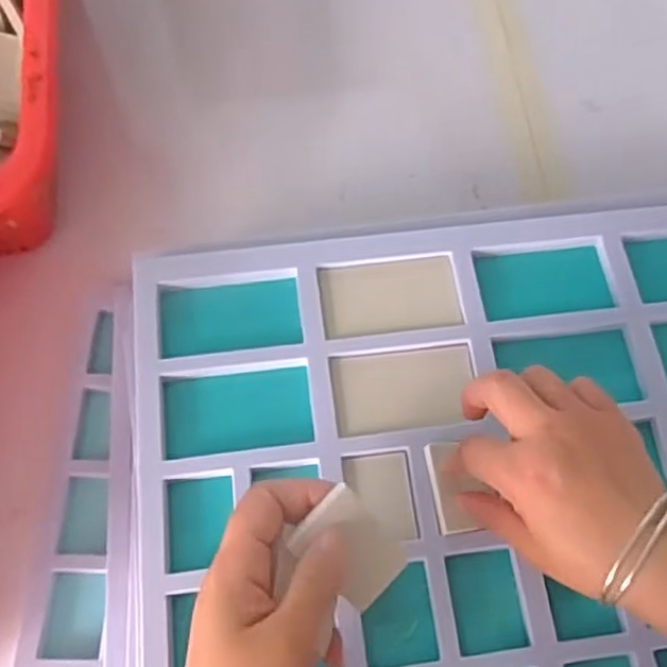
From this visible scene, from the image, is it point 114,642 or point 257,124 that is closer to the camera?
point 114,642

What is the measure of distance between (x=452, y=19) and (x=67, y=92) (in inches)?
14.05

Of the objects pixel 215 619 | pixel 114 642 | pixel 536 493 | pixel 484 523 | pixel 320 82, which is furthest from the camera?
pixel 320 82

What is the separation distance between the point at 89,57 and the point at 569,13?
467 mm

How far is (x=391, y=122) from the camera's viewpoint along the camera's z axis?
0.690m

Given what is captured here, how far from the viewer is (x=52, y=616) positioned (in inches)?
19.54

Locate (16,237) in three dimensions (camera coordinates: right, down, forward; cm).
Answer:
(-24.2, -7.2, 60.0)

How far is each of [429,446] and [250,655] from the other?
6.99 inches

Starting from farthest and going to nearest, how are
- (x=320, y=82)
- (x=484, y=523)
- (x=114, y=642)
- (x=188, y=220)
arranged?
(x=320, y=82)
(x=188, y=220)
(x=114, y=642)
(x=484, y=523)

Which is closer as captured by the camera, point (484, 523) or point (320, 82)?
point (484, 523)

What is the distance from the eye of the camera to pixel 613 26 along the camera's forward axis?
756 mm

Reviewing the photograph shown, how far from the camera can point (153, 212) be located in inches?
24.89

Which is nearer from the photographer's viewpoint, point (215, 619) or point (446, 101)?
point (215, 619)

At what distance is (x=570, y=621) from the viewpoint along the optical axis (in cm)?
39.6

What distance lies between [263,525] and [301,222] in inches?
14.09

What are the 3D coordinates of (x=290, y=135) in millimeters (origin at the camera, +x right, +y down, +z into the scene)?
(-36, -174, 684)

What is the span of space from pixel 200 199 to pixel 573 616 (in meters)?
0.436

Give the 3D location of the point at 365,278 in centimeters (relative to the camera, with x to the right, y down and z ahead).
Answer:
(2.2, -3.5, 49.7)

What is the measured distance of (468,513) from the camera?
0.408 meters

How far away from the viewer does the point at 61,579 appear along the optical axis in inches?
20.00

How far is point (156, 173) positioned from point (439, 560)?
0.409 m

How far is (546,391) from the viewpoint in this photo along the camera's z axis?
0.370 metres

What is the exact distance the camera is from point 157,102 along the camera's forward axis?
692 millimetres
